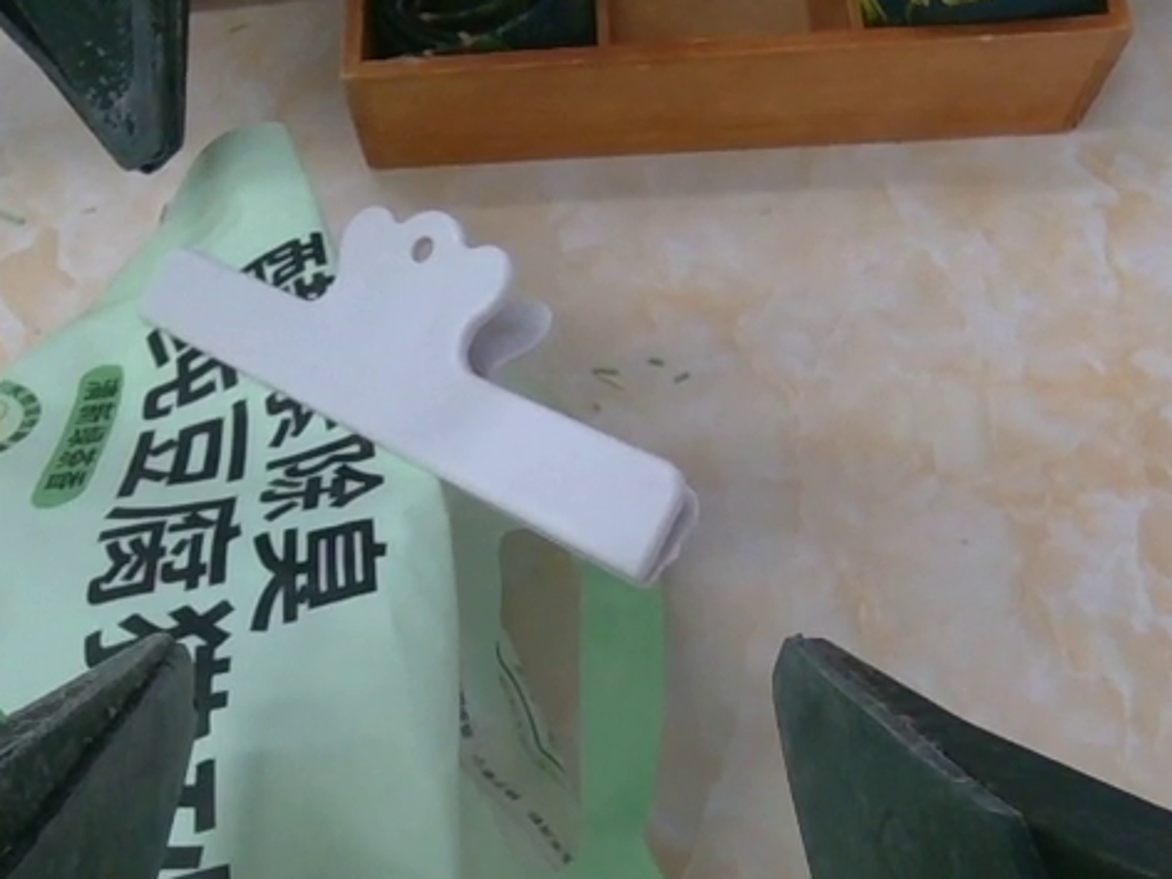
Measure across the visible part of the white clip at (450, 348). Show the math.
Actual span ≈ 4.4 cm
Opposite edges: (394, 453), (502, 254)
Span in pixels = sqrt((502 - 394)^2 + (453 - 254)^2) = 226 px
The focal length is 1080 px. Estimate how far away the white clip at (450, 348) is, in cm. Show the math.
Distance from the camera = focal length * actual span / span in pixels = 1080 * 4.4 / 226 = 21.0 cm
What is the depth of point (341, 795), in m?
0.156
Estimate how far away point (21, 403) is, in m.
0.248
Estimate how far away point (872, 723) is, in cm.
11.5
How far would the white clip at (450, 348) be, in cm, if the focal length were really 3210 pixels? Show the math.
Distance from the camera = focal length * actual span / span in pixels = 3210 * 4.4 / 226 = 62.5 cm
